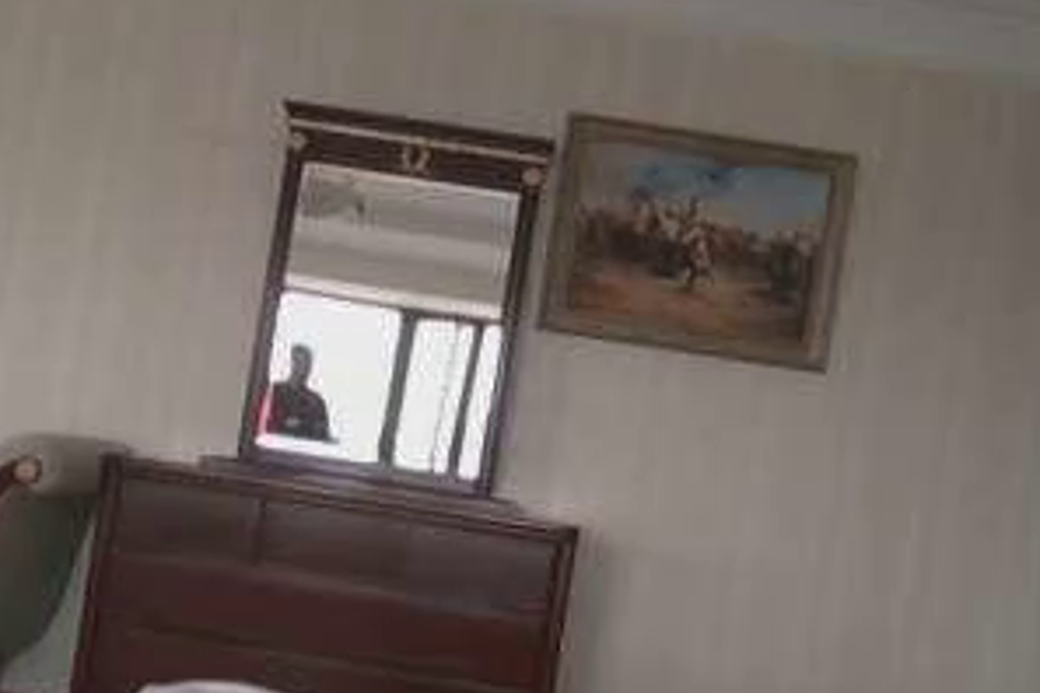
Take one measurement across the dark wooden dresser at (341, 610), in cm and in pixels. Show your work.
Real size: about 112.8 cm
Edge pixels: (92, 577), (557, 640)
Apparent size = sqrt((557 - 92)^2 + (640 - 577)^2) = 469 px
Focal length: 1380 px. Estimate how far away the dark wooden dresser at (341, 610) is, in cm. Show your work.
Distance = focal length * real size / apparent size = 1380 * 112.8 / 469 = 331.9 cm
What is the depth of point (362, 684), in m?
3.306
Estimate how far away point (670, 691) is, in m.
3.790
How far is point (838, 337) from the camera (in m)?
3.818
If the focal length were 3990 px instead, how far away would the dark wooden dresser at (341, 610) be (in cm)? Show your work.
Distance = focal length * real size / apparent size = 3990 * 112.8 / 469 = 959.6 cm
